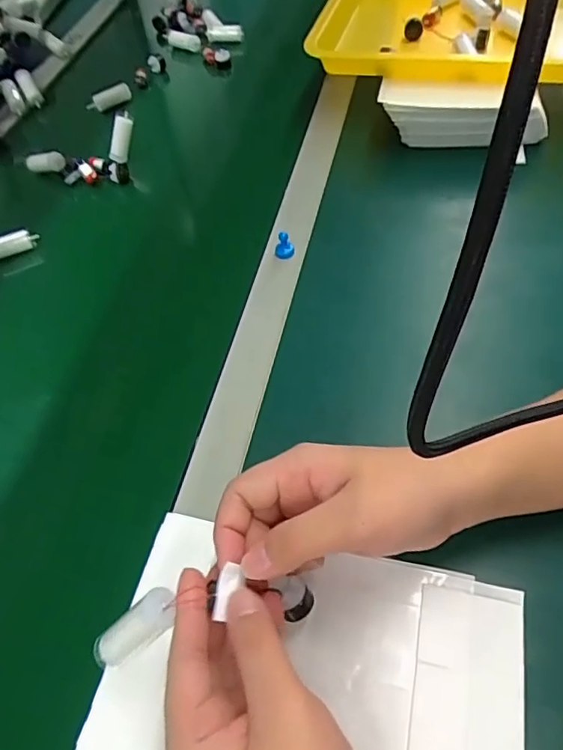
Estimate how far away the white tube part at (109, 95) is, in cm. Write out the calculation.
Edge pixels: (86, 108), (130, 89)
Physical size ≈ 6.4 cm
Size in the image = √((130 − 86)² + (108 − 89)²) = 48 px
Focal length ≈ 550 px
Distance = focal length × physical size ÷ size in the image = 550 × 6.4 ÷ 48 = 73.3 cm
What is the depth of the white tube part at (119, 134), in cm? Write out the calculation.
Edge pixels: (125, 110), (117, 163)
Physical size ≈ 6.4 cm
Size in the image = √((125 − 117)² + (163 − 110)²) = 54 px
Distance = focal length × physical size ÷ size in the image = 550 × 6.4 ÷ 54 = 65.2 cm
